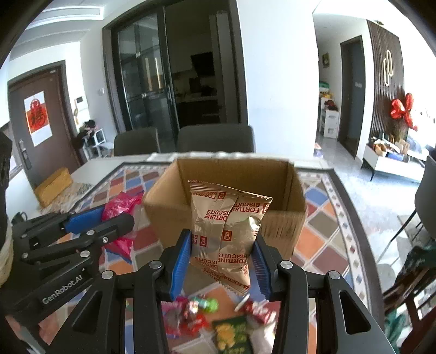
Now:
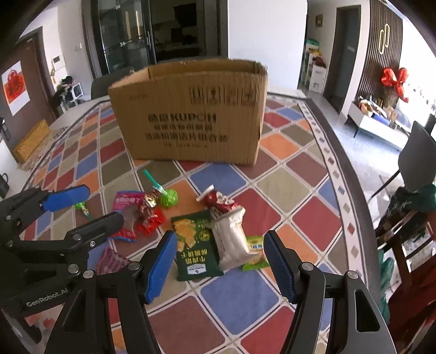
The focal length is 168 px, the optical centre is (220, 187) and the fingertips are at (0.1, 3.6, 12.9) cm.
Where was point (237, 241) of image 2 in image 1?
[269, 345]
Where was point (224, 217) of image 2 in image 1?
[260, 328]
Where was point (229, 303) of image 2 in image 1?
out of view
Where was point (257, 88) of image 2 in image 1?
[296, 226]
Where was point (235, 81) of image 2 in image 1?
[277, 222]
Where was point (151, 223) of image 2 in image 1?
[195, 327]
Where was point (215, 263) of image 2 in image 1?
out of view
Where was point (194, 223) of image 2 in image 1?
[234, 328]
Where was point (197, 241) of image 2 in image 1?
[236, 342]
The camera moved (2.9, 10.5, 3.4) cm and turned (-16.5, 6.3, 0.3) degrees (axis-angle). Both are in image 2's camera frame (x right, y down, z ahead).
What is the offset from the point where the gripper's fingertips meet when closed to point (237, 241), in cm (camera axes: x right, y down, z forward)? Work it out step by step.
Match in image 1: (269, 345)
Lens distortion: too large to triangulate
Depth: about 16.5 cm
Right of the camera: about 1.7 cm
Down from the camera: about 5.5 cm
Offset = (right, down, depth) - fingertips = (1.7, 5.5, 16.5) - (0.1, 3.6, 12.9) = (1.6, 1.9, 3.6) cm
Between the fingers? no
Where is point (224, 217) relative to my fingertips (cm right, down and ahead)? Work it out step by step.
Match in image 1: (260, 328)
Lens distortion: too large to triangulate
Depth: about 18.2 cm
Right of the camera = (x - centre x) * depth / focal length = (224 - 220) * 18.2 / 168 = 0.4 cm
Down from the camera = (y - centre y) * depth / focal length = (217 - 187) * 18.2 / 168 = 3.2 cm
Offset = (right, down, depth) - fingertips = (0.4, 3.2, 18.2) - (0.1, 3.6, 12.9) = (0.3, -0.4, 5.3) cm
Between the fingers? no
